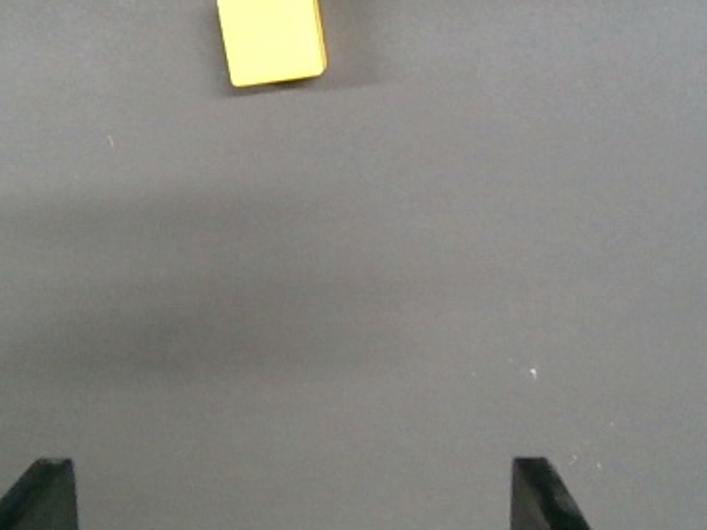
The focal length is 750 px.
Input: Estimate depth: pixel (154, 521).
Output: About 53.7 cm
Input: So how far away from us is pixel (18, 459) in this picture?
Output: About 52.3 cm
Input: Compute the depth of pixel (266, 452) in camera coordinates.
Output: About 51.9 cm
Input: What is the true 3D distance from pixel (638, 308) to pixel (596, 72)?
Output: About 15.4 cm
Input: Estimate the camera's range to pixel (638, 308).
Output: About 48.5 cm
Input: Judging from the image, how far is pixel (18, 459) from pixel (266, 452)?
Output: About 17.6 cm
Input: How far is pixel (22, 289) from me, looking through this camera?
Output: About 48.3 cm
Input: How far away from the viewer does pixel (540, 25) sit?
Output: About 43.0 cm
